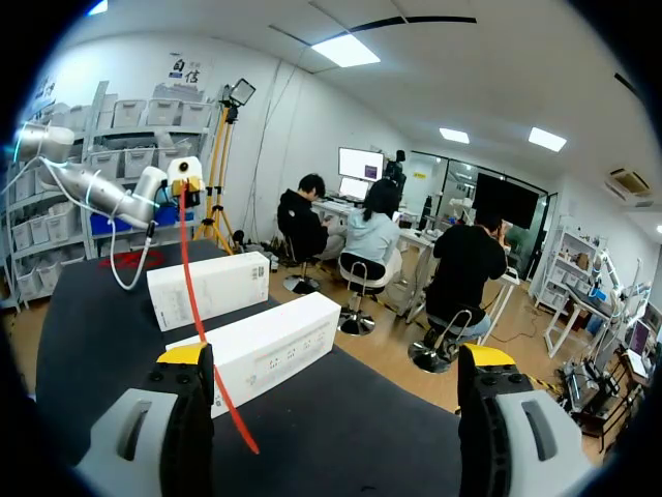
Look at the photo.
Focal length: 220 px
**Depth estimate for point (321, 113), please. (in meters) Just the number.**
2.830

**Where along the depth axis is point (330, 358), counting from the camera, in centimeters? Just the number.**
37.9

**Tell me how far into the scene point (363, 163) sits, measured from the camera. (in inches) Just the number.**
92.9

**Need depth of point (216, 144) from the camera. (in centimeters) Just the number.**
149.2

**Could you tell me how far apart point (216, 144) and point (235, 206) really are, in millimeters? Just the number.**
1008

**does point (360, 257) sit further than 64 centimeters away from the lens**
yes

